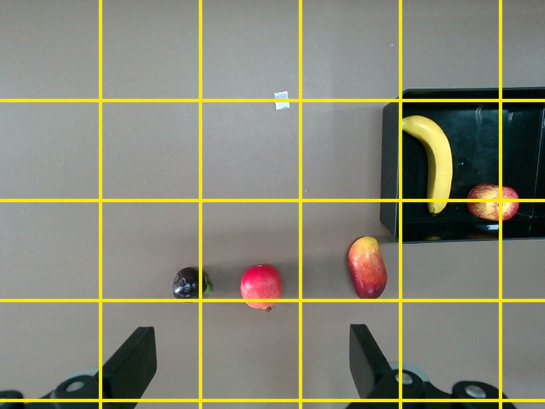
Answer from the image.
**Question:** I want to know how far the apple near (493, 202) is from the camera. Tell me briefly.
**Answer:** That's 22.1in.

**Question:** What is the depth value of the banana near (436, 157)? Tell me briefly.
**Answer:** About 22.7in.

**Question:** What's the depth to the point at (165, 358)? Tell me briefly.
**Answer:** The camera is 26.1in from the point at (165, 358).

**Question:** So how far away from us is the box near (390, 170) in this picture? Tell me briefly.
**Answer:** About 21.9in from the camera.

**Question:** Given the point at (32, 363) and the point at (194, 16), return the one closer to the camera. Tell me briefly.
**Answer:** That would be the point at (194, 16).

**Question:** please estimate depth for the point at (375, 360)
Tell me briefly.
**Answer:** About 4.6in.

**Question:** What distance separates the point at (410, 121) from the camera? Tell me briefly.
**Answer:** 22.5in.

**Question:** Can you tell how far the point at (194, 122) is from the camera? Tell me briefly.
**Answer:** The depth is 23.1in.

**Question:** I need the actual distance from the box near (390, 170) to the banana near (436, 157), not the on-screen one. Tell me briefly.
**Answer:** Just about 3.7in.

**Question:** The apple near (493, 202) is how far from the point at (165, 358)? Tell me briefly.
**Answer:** Around 26.9in, point to point.

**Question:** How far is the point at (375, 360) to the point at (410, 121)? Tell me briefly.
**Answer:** Just about 21.2in.

